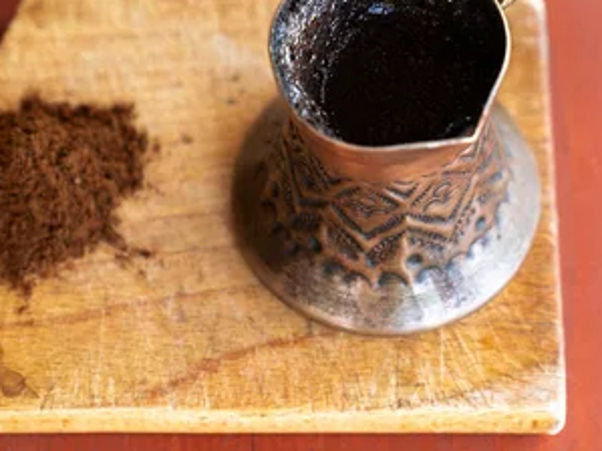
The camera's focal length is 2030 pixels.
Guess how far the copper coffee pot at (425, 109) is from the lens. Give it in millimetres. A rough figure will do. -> 562 mm
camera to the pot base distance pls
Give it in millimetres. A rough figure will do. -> 554 mm
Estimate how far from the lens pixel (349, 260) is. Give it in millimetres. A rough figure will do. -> 563 mm
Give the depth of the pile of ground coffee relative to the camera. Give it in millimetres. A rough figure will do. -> 582 mm
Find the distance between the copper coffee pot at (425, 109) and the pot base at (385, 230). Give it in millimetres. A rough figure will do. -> 35 mm
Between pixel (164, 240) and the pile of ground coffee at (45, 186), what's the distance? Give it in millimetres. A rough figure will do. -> 37 mm
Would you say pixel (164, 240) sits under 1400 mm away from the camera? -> yes
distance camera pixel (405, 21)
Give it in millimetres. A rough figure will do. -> 556 mm
